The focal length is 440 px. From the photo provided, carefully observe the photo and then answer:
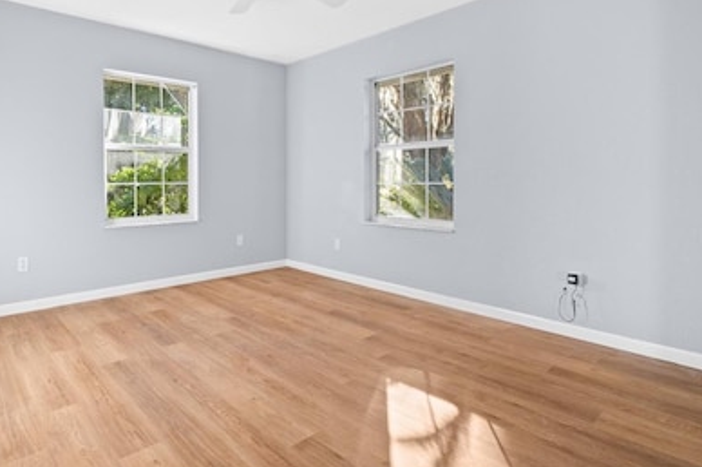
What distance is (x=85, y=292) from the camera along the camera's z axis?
366 cm

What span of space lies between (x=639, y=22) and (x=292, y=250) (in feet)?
12.7

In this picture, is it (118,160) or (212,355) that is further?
(118,160)

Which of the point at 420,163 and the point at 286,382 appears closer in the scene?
the point at 286,382

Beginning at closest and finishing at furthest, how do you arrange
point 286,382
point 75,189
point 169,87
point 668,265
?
point 286,382
point 668,265
point 75,189
point 169,87

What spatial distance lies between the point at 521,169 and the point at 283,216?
9.42 ft

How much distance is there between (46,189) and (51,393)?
1.97 m

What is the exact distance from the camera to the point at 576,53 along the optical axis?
3.12m

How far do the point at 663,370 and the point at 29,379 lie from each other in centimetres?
351

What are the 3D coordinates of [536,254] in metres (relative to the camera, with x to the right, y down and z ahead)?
(1.28, 0.11, 3.44)

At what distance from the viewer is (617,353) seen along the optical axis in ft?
10.1

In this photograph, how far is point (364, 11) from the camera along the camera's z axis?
142 inches

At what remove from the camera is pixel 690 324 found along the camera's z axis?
2924 millimetres

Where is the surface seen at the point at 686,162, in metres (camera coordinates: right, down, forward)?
(1.89, -0.45, 2.83)

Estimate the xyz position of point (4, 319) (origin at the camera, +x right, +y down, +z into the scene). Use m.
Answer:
(-2.71, 0.67, 3.12)

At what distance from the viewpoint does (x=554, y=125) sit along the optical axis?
10.7ft

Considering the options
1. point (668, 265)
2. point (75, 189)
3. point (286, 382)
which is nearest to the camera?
point (286, 382)

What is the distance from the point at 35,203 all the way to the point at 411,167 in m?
3.37

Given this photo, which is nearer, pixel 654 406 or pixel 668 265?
pixel 654 406

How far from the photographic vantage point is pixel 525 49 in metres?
3.31

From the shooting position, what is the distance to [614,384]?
2643mm

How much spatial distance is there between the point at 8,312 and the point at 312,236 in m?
3.02

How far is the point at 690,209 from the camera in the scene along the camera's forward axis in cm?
285
